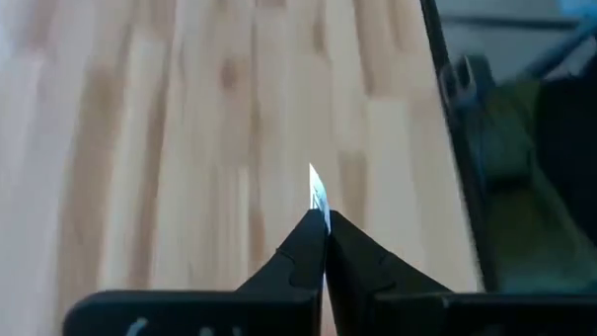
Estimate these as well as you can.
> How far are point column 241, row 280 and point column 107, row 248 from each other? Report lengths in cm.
12.7 centimetres.
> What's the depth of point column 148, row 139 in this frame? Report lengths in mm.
332 millimetres.
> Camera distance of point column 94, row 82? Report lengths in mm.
348 millimetres.
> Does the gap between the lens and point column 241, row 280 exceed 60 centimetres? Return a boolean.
False
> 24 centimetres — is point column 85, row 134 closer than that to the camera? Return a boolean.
False
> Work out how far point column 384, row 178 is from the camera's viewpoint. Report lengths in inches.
13.5 inches.
